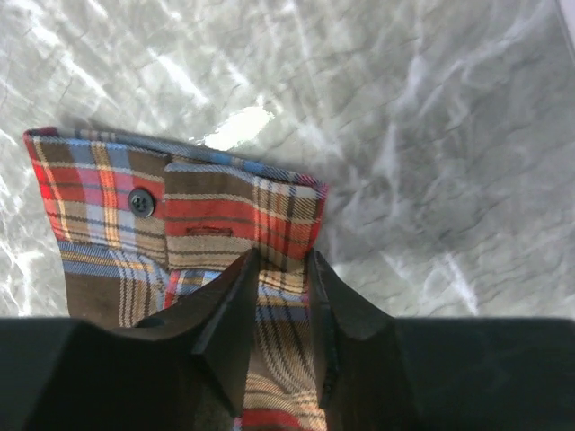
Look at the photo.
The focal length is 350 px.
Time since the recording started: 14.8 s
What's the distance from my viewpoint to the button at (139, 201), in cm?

Depth: 14.7 cm.

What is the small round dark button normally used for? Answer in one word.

Fastening

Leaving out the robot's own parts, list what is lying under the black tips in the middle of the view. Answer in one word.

Fabric

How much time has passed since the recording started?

14.8 seconds

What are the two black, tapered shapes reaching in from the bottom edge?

Gripper fingers

